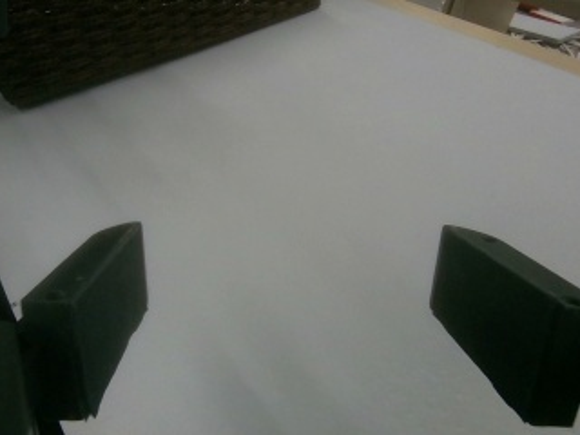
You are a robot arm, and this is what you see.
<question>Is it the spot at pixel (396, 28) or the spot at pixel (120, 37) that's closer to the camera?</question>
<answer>spot at pixel (120, 37)</answer>
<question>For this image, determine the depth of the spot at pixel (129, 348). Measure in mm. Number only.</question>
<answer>186</answer>
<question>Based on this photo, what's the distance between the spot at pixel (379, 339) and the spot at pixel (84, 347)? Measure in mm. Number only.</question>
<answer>160</answer>
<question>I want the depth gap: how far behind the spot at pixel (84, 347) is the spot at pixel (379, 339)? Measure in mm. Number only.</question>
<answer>134</answer>
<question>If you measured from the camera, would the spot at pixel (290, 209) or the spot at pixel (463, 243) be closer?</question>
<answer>spot at pixel (463, 243)</answer>
